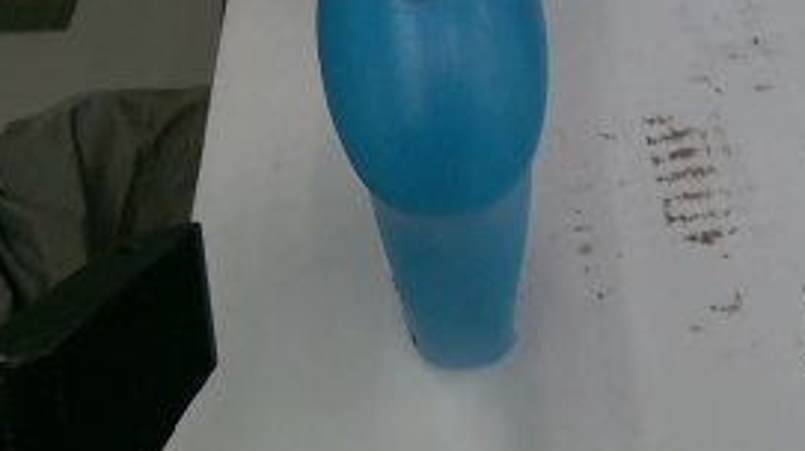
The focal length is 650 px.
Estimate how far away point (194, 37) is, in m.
1.25
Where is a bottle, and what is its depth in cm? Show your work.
Position in the image: (441, 137)
Opposite edges: (331, 111), (545, 111)
Size in pixels = 545 - 331 = 214 px
Physical size ≈ 4.8 cm
Distance = focal length * physical size / size in pixels = 650 * 4.8 / 214 = 14.6 cm
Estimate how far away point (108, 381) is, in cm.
7.0
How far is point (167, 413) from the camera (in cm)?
8.1
